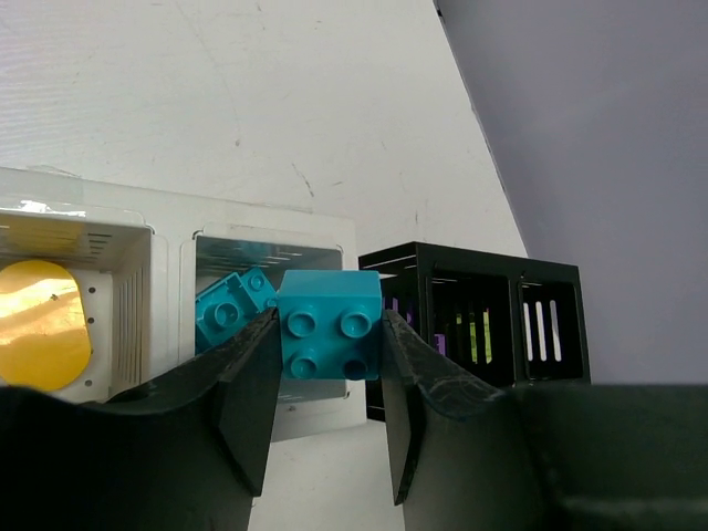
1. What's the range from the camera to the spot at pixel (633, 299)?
About 53.1cm
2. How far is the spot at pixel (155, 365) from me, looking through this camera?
About 16.4cm
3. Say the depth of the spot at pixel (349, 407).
About 21.2cm
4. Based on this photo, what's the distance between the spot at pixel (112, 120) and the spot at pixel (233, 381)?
About 27.6cm
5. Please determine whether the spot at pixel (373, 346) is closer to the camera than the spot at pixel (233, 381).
No
